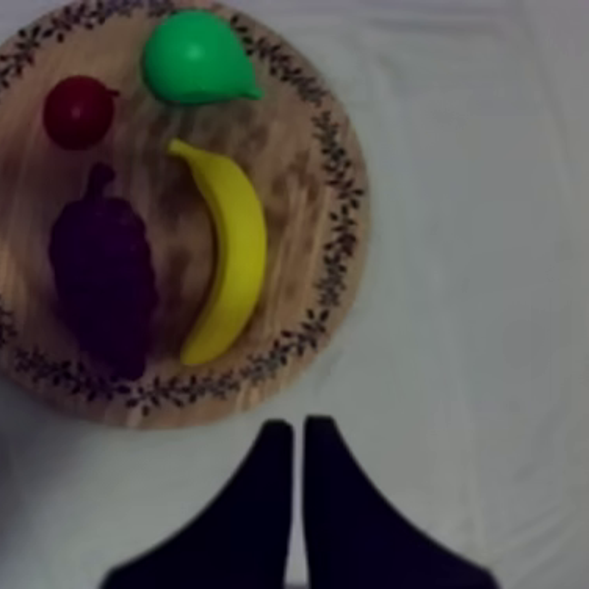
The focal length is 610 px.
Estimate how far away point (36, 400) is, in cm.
35.2
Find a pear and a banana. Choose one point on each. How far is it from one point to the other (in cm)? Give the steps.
Pear: pixel (193, 61), depth ≈ 35.5 cm
Banana: pixel (224, 267), depth ≈ 37.7 cm
Difference in the image plane ≈ 13.0 cm
Depth difference = 37.7 - 35.5 = 2.2 cm
Straight-line distance = √(difference in the image plane² + depth difference²) = √(13.0² + 2.2²) = 13.2 cm
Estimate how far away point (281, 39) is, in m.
0.421
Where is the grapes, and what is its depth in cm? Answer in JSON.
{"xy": [102, 282], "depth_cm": 33.0}
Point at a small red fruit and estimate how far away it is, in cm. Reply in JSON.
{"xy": [77, 115], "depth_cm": 33.5}
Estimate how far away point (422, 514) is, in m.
0.465
